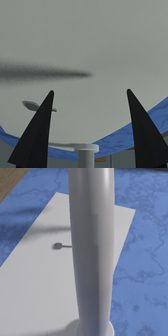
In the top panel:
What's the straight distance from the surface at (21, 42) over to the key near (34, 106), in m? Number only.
0.114
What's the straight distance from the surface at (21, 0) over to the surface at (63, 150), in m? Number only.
0.575
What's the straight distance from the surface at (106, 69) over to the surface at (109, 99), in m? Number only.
0.054
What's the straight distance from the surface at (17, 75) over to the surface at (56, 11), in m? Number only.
0.099
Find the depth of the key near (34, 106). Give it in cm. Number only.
17.8
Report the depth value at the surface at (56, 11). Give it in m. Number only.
0.078
